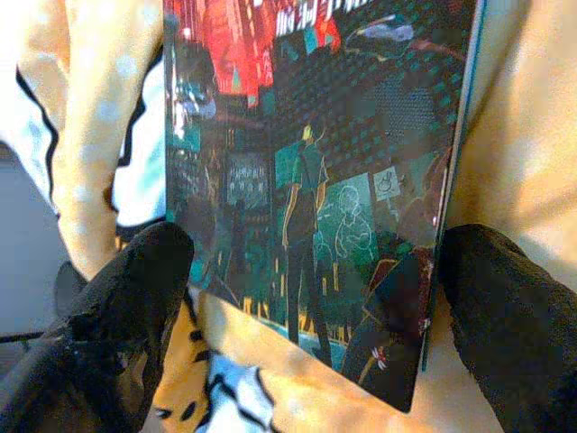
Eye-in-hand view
What's nearer the camera in this picture, point (x=217, y=391) or point (x=356, y=372)?
point (x=356, y=372)
What's the range from the camera to point (x=547, y=390)?
6.1cm
Which is the far one, point (x=370, y=328) or point (x=75, y=87)?
point (x=75, y=87)
Estimate the camera's range to point (x=487, y=262).
8.0cm
